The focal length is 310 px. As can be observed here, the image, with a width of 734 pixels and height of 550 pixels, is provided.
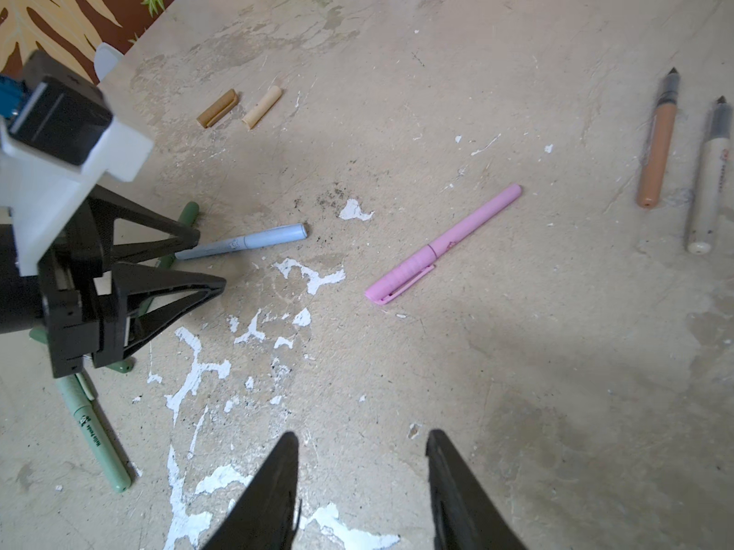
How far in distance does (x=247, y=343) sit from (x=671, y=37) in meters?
0.42

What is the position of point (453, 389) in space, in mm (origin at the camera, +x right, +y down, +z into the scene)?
(55, 68, 198)

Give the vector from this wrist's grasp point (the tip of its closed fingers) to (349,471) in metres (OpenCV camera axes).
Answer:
(-0.008, 0.066, 0.100)

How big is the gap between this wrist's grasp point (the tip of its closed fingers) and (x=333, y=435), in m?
0.12

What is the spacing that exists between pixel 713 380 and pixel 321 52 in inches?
17.55

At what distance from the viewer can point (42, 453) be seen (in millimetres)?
256

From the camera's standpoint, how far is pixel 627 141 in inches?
9.28

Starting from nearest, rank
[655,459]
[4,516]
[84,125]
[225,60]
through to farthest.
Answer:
1. [84,125]
2. [655,459]
3. [4,516]
4. [225,60]

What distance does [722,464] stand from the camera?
0.16 meters

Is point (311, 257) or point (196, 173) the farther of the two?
point (196, 173)

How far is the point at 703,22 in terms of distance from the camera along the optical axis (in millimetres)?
261

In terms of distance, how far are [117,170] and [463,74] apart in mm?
300

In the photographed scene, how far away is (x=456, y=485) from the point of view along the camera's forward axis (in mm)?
74

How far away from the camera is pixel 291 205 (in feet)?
0.96

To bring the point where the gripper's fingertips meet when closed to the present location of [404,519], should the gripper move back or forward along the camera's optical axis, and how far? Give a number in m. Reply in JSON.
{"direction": "forward", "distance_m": 0.084}

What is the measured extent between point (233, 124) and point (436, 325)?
0.33 m

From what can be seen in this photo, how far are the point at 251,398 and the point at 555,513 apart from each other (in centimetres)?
19.7

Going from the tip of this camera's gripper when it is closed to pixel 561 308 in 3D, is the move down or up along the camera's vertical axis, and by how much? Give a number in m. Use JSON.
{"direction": "up", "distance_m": 0.030}

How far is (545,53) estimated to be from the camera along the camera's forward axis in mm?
290

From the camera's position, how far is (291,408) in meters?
0.22

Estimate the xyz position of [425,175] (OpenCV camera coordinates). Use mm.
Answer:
(50, -80, 269)

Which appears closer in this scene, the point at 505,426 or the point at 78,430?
the point at 505,426

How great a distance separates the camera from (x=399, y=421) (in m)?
0.20

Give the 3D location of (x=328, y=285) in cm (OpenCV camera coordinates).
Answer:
(-3.2, 0.8, 25.0)

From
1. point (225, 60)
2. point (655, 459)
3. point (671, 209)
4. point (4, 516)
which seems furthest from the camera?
point (225, 60)

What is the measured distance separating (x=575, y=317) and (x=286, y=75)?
39.0cm

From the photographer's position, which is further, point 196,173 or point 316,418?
point 196,173
